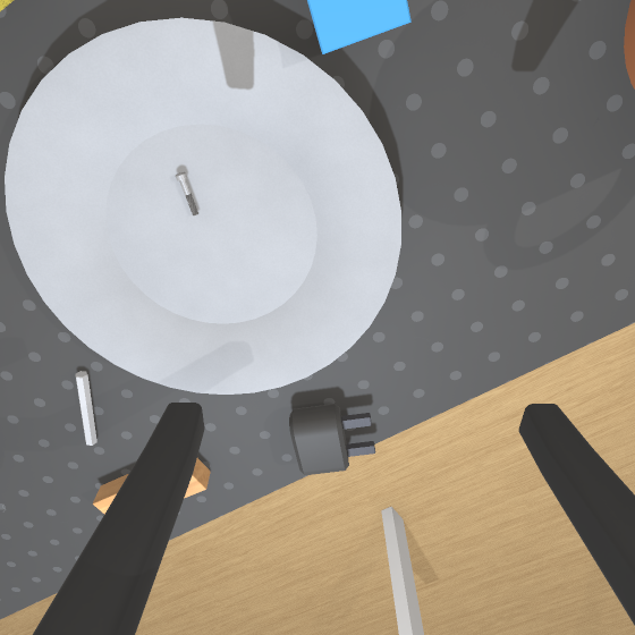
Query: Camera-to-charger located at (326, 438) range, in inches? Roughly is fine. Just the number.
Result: 11
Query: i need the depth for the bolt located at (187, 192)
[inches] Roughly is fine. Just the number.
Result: 8
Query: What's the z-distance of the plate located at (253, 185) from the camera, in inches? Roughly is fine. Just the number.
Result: 8
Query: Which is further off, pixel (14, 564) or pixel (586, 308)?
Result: pixel (14, 564)
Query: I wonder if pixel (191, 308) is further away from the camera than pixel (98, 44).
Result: yes
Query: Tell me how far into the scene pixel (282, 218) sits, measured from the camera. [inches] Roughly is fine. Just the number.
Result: 9
